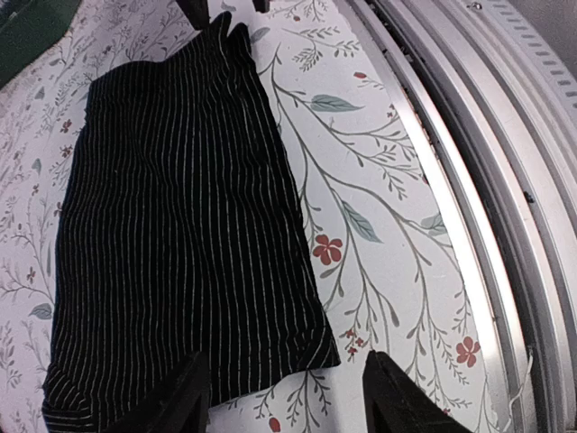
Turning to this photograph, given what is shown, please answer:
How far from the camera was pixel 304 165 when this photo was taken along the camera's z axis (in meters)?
0.176

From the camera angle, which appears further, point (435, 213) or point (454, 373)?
point (435, 213)

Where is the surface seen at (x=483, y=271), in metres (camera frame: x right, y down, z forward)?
(0.115, 0.034, 0.152)

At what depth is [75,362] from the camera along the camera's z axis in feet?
0.473

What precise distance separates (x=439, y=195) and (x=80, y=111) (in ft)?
1.019

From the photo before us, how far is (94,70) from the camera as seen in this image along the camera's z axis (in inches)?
10.36

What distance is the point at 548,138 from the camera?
0.494ft

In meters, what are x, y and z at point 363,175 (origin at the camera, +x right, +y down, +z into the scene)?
(0.043, -0.020, 0.167)

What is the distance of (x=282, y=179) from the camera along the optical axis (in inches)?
6.72

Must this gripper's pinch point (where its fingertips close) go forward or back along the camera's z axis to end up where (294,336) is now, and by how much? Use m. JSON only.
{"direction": "forward", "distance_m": 0.048}

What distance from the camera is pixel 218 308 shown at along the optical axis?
150mm

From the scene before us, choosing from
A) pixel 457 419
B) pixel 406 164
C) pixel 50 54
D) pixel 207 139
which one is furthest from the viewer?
pixel 50 54

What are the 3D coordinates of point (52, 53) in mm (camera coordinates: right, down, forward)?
(-339, -230, 316)

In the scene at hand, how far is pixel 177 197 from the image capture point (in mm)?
176

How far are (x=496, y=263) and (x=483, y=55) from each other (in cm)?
15.5

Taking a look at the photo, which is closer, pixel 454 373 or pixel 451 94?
pixel 454 373

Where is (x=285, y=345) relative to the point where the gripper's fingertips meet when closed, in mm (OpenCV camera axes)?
(-1, 13, 47)

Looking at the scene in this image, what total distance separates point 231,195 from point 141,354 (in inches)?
4.12

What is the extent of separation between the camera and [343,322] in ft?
0.472

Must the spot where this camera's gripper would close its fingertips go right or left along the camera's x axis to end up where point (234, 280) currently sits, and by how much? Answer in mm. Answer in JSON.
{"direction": "left", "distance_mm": 27}

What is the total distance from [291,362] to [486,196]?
0.494 feet

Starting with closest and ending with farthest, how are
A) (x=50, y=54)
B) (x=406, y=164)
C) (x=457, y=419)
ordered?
(x=457, y=419)
(x=406, y=164)
(x=50, y=54)

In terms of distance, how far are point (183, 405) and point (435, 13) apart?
0.984ft

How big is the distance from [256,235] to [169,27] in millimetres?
245

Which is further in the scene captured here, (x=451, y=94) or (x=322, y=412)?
(x=451, y=94)

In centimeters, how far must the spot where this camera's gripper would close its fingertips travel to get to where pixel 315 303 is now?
5.5

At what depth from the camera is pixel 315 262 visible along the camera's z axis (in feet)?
0.514
